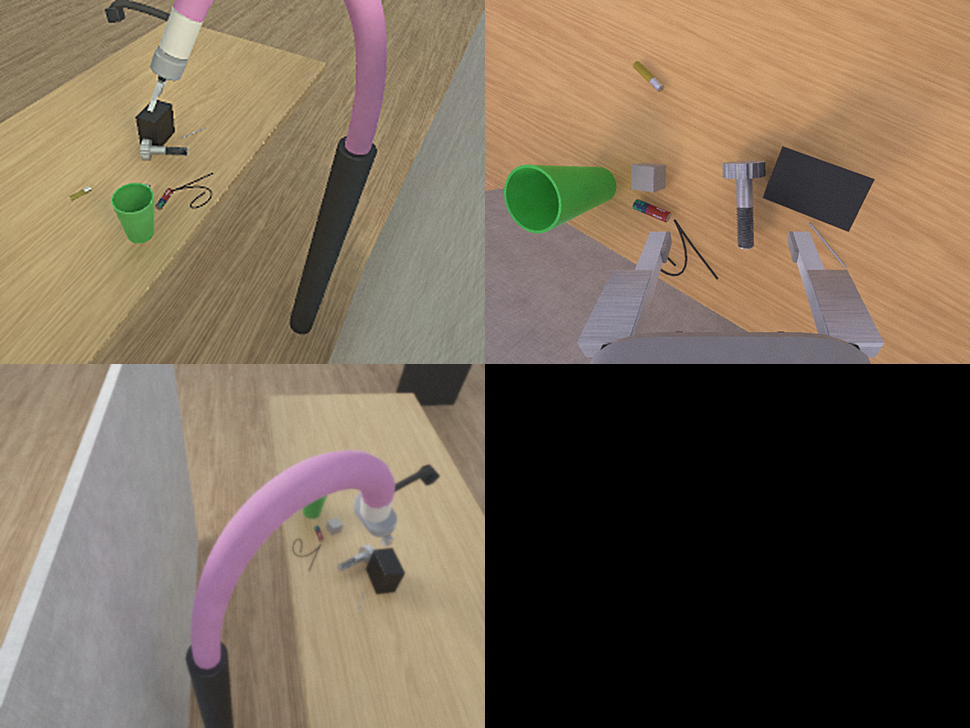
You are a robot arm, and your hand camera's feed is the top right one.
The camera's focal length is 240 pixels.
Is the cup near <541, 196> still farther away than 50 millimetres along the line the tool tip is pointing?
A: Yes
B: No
A
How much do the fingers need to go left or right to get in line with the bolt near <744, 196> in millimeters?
Right by 17 millimetres
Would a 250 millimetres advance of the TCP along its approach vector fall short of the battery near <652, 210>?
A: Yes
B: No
B
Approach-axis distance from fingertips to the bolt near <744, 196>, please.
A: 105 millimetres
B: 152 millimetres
A
